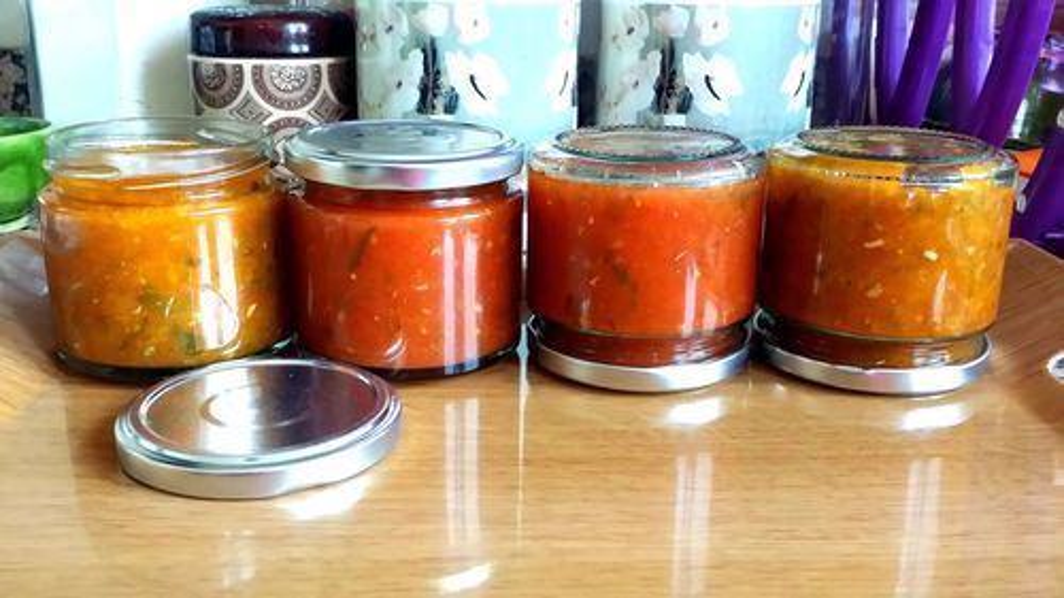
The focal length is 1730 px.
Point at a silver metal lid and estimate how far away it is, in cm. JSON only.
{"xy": [258, 428], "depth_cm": 51.5}
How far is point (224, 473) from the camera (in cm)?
49.5
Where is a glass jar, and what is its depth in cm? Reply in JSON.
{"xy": [643, 256], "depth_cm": 56.4}
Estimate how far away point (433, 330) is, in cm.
56.7
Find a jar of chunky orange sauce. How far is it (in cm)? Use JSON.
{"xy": [884, 256], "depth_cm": 56.7}
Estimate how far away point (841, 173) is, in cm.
57.2
